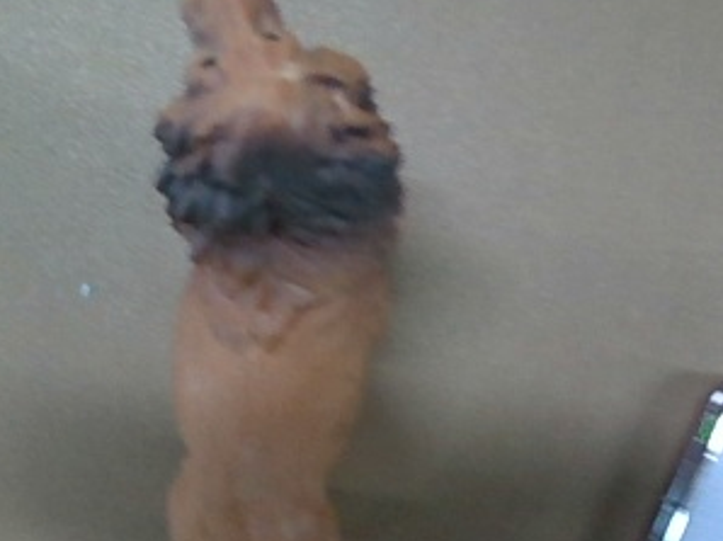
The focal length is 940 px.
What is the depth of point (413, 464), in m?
0.190
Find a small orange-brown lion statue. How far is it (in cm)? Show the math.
Location: (275, 345)
Edge pixels: (175, 326), (386, 318)
Size in pixels = √((386 − 175)² + (326 − 318)²) = 211 px
Actual size ≈ 3.2 cm
Depth = focal length × actual size / size in pixels = 940 × 3.2 / 211 = 14.3 cm
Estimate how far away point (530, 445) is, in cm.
19.1
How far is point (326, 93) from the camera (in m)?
0.114
